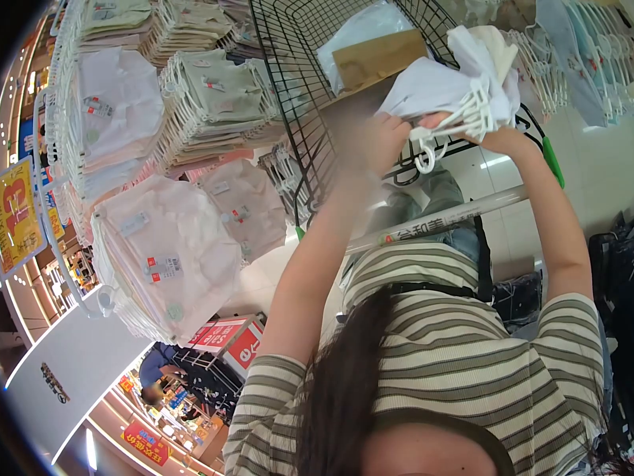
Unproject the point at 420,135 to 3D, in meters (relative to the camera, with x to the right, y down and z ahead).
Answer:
(0.146, -0.149, 0.308)

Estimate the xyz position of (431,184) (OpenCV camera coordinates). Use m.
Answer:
(0.520, -0.247, 1.017)

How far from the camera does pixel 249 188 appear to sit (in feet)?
2.589

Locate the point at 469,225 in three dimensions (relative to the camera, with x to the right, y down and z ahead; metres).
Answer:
(0.296, -0.023, 0.409)

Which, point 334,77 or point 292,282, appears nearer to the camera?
point 292,282

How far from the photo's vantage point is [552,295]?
0.233 meters

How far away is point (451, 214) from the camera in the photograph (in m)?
0.350

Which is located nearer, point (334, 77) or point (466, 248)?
point (466, 248)

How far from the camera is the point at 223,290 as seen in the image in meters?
0.472

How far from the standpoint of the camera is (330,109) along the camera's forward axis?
2.824ft

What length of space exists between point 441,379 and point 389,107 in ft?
1.397

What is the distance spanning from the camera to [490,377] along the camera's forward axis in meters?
0.140

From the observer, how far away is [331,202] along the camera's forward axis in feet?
1.326

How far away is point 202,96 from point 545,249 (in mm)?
817

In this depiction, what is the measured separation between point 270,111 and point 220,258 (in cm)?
58.4

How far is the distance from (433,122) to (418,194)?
3.387ft

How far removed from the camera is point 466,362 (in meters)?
0.162

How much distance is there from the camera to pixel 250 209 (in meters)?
0.773

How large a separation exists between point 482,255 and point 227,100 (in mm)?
742

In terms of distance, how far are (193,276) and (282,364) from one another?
284 mm
